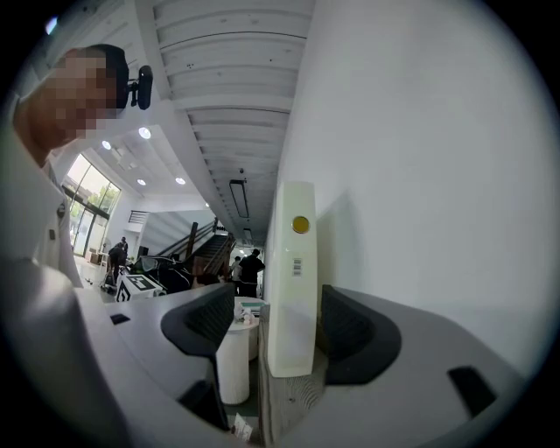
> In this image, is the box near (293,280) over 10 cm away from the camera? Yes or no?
Yes.
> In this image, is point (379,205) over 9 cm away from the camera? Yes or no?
Yes.
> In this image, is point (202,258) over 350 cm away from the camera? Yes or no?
No.
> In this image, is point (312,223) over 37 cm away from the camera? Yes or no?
No.
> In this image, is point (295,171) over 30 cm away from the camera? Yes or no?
Yes.
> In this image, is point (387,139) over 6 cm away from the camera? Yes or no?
Yes.
